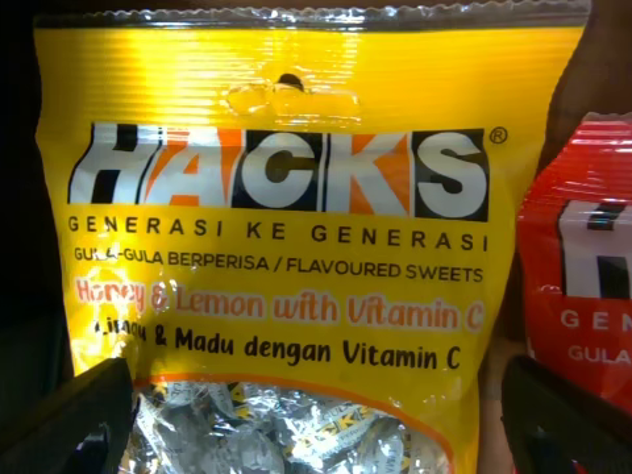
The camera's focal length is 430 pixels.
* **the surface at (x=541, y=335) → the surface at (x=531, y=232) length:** 21 millimeters
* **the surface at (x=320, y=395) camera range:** 87 millimeters
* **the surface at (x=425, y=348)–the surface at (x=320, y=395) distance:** 23 millimeters
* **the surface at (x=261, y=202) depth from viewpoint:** 87 millimeters
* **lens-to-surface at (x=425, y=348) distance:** 86 millimeters
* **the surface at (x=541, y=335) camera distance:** 87 millimeters
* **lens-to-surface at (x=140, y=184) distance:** 90 millimeters
